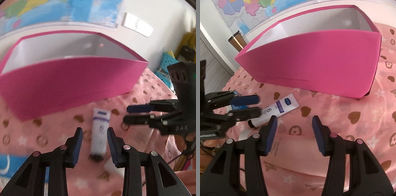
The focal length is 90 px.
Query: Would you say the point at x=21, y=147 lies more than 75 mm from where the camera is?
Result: yep
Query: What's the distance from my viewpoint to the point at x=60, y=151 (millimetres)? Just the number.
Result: 68
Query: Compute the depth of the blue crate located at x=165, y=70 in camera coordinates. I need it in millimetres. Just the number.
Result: 690
